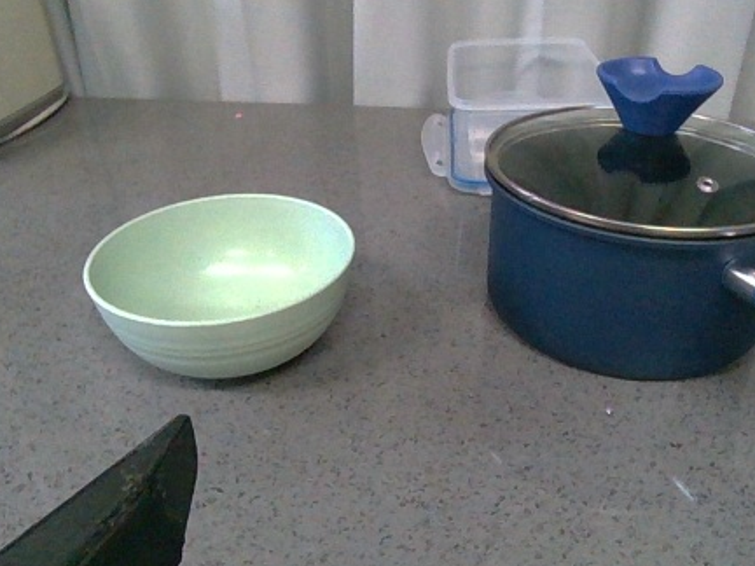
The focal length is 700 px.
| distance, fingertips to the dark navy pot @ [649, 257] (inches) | 9 |
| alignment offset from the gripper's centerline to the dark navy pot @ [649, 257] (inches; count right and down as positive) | 4, 3 |
